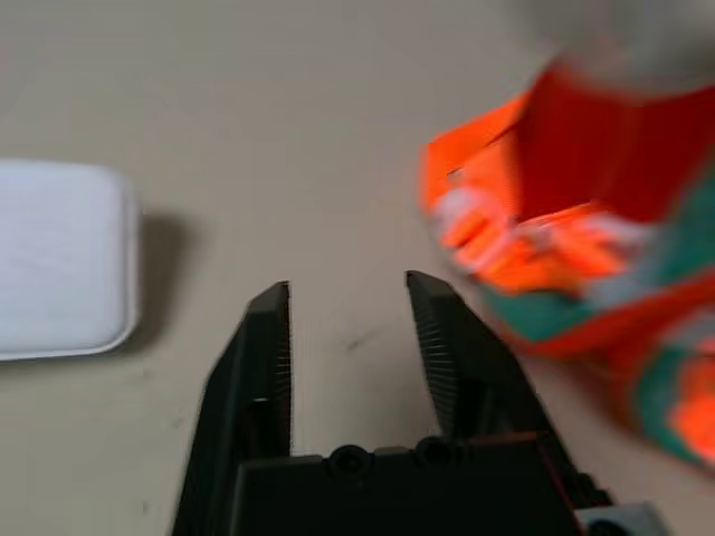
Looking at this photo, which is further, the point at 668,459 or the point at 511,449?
the point at 668,459

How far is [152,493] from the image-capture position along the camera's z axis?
0.195 metres

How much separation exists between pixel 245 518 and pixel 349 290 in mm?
184

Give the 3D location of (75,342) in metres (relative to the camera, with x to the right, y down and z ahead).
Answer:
(-0.127, 0.034, 0.200)

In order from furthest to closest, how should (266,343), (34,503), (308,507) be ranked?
(34,503) → (266,343) → (308,507)

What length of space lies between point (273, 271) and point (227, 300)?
0.029m

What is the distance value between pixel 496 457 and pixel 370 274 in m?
0.183

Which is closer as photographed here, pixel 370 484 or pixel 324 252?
pixel 370 484

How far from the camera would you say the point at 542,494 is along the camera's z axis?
0.061 m

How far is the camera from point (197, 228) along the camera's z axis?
25.7 cm

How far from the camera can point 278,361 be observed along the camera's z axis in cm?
9.4

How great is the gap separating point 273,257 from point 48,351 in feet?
0.379

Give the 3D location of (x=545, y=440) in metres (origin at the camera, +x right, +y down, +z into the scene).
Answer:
(0.033, 0.029, 0.074)

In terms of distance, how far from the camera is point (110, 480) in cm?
19.6

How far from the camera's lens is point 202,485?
0.224ft

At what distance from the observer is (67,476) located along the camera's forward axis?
0.197 meters

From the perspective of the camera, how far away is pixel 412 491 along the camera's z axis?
6.3cm

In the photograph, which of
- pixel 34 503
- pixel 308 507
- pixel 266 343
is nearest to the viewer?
pixel 308 507

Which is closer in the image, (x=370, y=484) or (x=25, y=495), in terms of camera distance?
(x=370, y=484)

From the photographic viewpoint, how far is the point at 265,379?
8.7cm

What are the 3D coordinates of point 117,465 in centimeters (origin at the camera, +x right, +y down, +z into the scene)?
(-10.7, 9.0, 19.9)

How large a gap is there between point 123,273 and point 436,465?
0.644 feet
